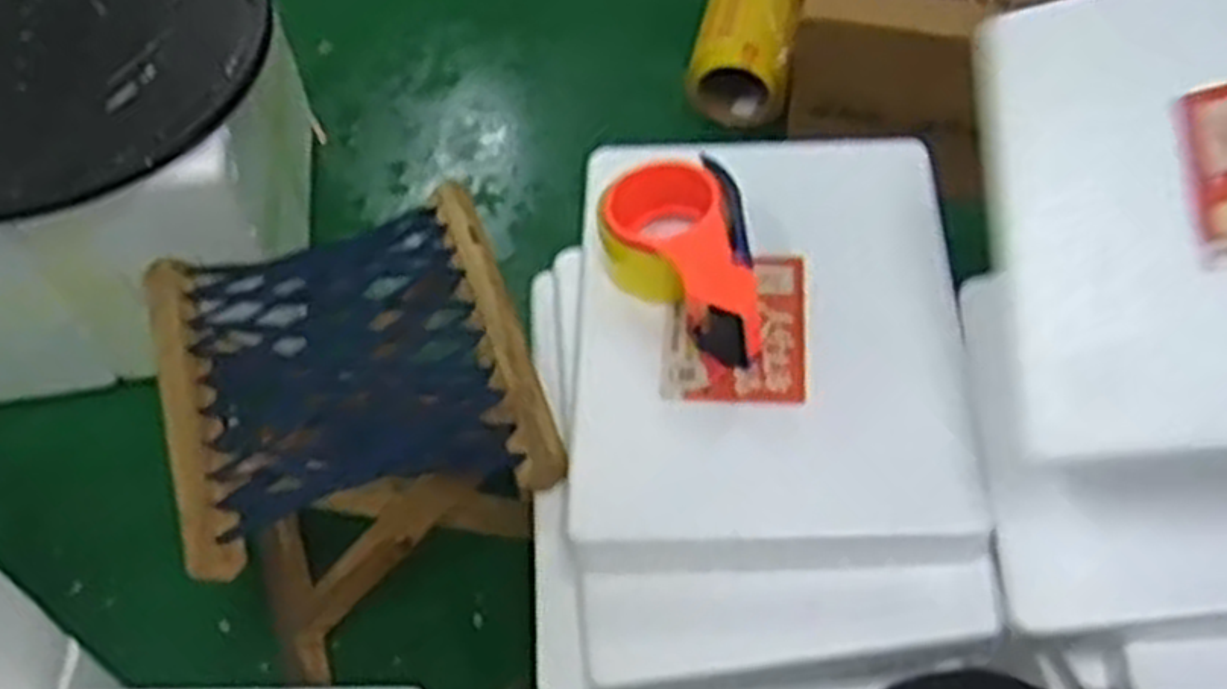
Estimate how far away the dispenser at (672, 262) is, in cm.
80.9
